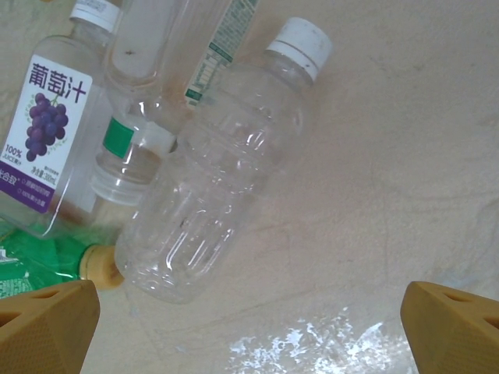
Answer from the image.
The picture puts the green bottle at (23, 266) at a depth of twenty centimetres.
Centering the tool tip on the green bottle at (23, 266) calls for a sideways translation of fifteen centimetres to the left.
